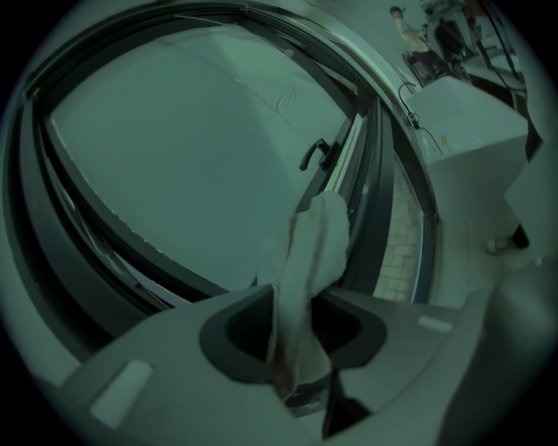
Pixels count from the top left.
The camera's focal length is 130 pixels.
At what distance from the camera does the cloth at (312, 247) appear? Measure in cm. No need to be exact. I'd say 10 centimeters.
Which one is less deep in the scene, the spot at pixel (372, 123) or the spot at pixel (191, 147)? The spot at pixel (191, 147) is closest.
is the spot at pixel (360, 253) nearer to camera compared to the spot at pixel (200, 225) yes
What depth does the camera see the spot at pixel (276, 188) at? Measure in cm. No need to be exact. Roughly 24 centimeters.
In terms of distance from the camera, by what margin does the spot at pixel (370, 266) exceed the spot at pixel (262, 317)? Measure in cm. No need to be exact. That's about 5 centimeters.
